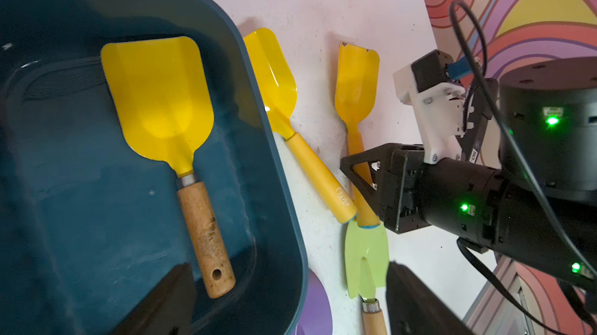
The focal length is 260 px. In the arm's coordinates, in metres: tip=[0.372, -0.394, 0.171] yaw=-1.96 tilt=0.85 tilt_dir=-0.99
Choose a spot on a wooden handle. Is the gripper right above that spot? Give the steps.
Wooden handle: pixel (206, 235)
Spot straight below the gripper: (199, 231)
Error right in the image ≈ 0.004 m
Error up in the image ≈ -0.003 m
Image right, in the arm's axes = (cos(yaw), sin(yaw)) = (cos(-1.96), sin(-1.96)) = (-0.379, -0.925)
Image up, in the arm's axes = (-sin(yaw), cos(yaw)) = (0.925, -0.379)
Move = error right × image right + error up × image up = 0.004 × (-0.379, -0.925) + (-0.003) × (0.925, -0.379) = (-0.004, -0.003) m
Goal = tip + move = (0.372, -0.394) + (-0.004, -0.003) = (0.368, -0.397) m
Distance to move = √((-0.004)² + (-0.003)²) = 0.005 m
Lined up (within 0.02 m)? 0.005 < 0.02, so yes
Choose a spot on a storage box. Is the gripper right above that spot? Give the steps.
Storage box: pixel (31, 184)
Spot straight below the gripper: (199, 231)
Error right in the image ≈ -0.102 m
Error up in the image ≈ 0.033 m
Image right, in the arm's axes = (cos(yaw), sin(yaw)) = (cos(-1.96), sin(-1.96)) = (-0.379, -0.925)
Image up, in the arm's axes = (-sin(yaw), cos(yaw)) = (0.925, -0.379)
Move = error right × image right + error up × image up = -0.102 × (-0.379, -0.925) + 0.033 × (0.925, -0.379) = (0.069, 0.082) m
Goal = tip + move = (0.372, -0.394) + (0.069, 0.082) = (0.441, -0.312) m
Distance to move = √(0.069² + 0.082²) = 0.107 m
Lined up (within 0.02 m)? 0.107 ≥ 0.02, so no
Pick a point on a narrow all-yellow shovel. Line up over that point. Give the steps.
Narrow all-yellow shovel: pixel (356, 82)
Spot straight below the gripper: (199, 231)
Error right in the image ≈ 0.178 m
Error up in the image ≈ 0.146 m
Image right, in the arm's axes = (cos(yaw), sin(yaw)) = (cos(-1.96), sin(-1.96)) = (-0.379, -0.925)
Image up, in the arm's axes = (-sin(yaw), cos(yaw)) = (0.925, -0.379)
Move = error right × image right + error up × image up = 0.178 × (-0.379, -0.925) + 0.146 × (0.925, -0.379) = (0.068, -0.220) m
Goal = tip + move = (0.372, -0.394) + (0.068, -0.220) = (0.440, -0.614) m
Distance to move = √(0.068² + (-0.220)²) = 0.230 m
Lined up before moving (within 0.02 m)? 0.230 ≥ 0.02, so no
